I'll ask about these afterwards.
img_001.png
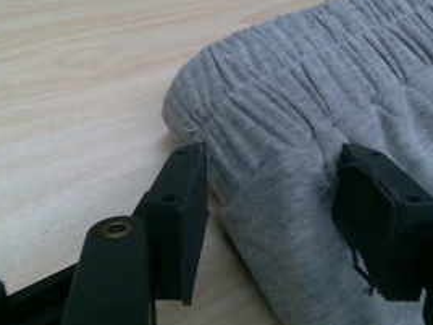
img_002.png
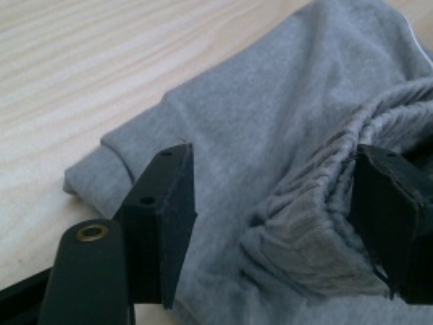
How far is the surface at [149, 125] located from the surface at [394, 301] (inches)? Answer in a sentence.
The distance of the surface at [149, 125] from the surface at [394, 301] is about 5.5 inches.
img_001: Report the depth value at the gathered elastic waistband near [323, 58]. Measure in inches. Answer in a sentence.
The distance between the camera and the gathered elastic waistband near [323, 58] comes out to 5.4 inches.
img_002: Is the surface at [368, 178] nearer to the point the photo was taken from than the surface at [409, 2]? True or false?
true
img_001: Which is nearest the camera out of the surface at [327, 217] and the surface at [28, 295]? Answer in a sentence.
Of the surface at [327, 217] and the surface at [28, 295], the lower depth value goes to the surface at [28, 295].
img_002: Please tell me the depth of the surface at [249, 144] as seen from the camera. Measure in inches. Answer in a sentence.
The depth of the surface at [249, 144] is 6.5 inches.
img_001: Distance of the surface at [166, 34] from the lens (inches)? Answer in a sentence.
The estimated depth of the surface at [166, 34] from the camera is 6.3 inches.
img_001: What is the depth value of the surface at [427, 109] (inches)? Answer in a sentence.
The camera depth at the surface at [427, 109] is 5.5 inches.
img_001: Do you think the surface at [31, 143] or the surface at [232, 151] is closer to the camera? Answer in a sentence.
Of the surface at [31, 143] and the surface at [232, 151], the lower depth value goes to the surface at [232, 151].
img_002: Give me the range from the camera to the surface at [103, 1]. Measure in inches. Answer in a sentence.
The picture puts the surface at [103, 1] at a depth of 8.2 inches.
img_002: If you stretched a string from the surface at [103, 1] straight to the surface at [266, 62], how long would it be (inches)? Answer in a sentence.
The direct distance between the surface at [103, 1] and the surface at [266, 62] works out to 4.1 inches.
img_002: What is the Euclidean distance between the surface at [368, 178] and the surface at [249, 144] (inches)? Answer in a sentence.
The estimated distance from the surface at [249, 144] to the surface at [368, 178] is 3.2 inches.
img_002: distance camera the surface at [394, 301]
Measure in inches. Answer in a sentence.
Measured from the camera, the surface at [394, 301] is 6.3 inches away.
